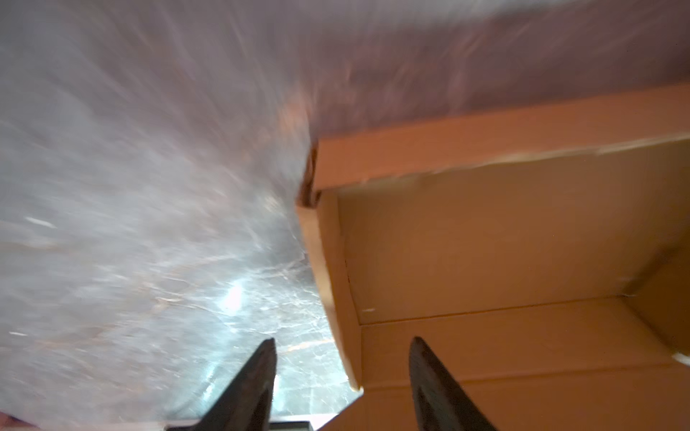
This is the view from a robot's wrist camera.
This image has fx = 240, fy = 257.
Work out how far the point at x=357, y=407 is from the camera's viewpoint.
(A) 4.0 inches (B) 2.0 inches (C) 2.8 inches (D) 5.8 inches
(D)
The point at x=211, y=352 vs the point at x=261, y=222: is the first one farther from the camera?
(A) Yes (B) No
(A)
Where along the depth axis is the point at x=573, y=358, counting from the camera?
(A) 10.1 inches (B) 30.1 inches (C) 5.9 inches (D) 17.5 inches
(C)
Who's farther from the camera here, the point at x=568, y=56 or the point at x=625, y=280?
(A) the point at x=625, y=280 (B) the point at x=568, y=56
(A)
